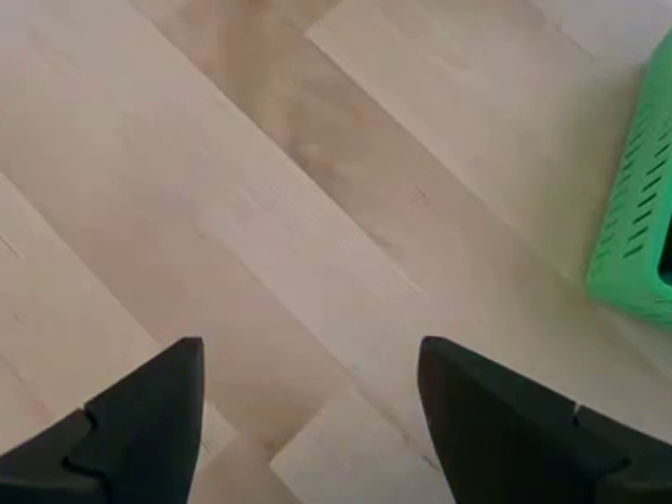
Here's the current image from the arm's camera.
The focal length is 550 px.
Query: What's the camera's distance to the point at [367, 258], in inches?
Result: The camera is 9.1in from the point at [367, 258].
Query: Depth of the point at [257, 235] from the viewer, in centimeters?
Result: It's about 22.7cm away.
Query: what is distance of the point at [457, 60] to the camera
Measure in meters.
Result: Depth: 0.264m.
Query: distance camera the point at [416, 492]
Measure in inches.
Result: 8.3in from the camera.
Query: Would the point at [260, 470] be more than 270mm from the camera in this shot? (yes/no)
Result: No.
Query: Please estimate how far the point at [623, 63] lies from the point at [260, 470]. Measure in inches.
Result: That's roughly 9.7in.
